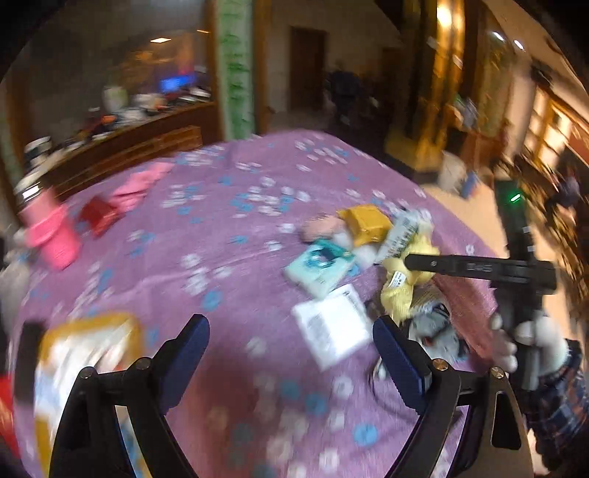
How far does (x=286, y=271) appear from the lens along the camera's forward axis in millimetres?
259

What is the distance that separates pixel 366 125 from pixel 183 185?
3.05m

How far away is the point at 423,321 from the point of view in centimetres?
17.0

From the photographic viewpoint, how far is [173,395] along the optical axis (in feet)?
0.21

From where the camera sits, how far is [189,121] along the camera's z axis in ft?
2.94

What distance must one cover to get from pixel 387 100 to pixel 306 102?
76.29 inches

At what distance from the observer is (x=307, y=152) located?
552 mm

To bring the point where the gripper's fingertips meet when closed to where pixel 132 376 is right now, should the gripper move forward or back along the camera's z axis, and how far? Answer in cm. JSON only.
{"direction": "back", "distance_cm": 7.2}

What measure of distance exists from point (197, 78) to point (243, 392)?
132.5 centimetres

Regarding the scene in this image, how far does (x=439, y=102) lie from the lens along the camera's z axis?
4.389 feet

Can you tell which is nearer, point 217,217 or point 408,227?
point 408,227

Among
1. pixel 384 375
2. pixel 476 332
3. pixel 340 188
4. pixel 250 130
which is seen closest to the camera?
pixel 384 375

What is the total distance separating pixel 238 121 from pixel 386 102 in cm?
252.8

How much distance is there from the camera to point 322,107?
3.81 m

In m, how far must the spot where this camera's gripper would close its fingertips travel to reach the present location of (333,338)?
0.11

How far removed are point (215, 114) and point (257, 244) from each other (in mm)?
1000

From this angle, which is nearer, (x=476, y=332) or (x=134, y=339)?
(x=134, y=339)

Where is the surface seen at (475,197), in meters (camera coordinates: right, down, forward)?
(2.181, -0.675, 1.963)

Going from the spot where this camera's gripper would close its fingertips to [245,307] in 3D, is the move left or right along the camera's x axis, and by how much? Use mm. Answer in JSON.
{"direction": "left", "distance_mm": 49}

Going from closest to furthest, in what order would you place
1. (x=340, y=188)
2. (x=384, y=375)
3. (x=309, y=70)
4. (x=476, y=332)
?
(x=384, y=375)
(x=476, y=332)
(x=340, y=188)
(x=309, y=70)

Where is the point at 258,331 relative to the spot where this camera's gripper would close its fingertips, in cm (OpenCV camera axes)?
(-3.2, 4.4, 9.1)

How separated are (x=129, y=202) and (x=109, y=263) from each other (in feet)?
0.53

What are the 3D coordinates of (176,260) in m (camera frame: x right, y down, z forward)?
(-0.157, 0.009, 0.285)

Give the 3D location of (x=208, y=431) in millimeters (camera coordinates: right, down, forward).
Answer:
(-73, 157, 146)

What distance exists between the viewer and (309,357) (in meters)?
0.20

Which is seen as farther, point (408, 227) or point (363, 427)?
point (408, 227)

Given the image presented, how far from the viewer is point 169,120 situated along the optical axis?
832 millimetres
